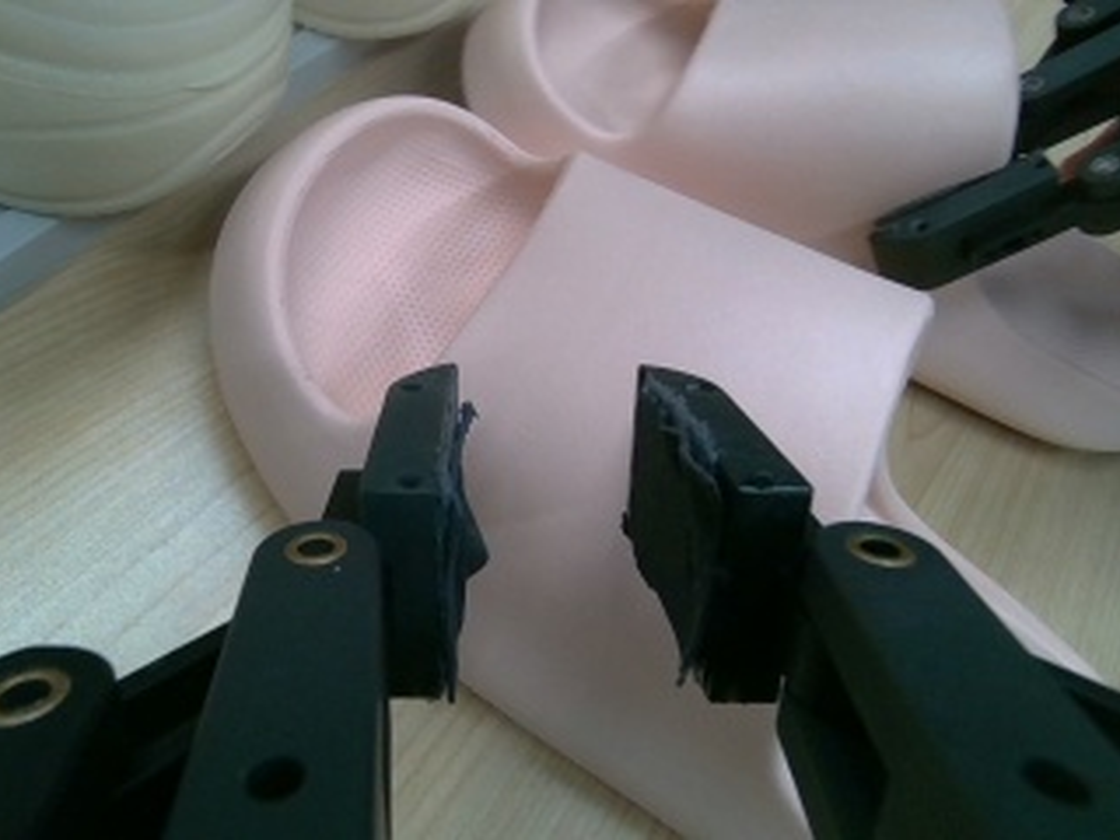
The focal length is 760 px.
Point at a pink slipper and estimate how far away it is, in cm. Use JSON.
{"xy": [425, 246], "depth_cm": 18.3}
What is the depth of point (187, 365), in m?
0.173
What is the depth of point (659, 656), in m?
0.127
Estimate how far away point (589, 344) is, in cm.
13.3
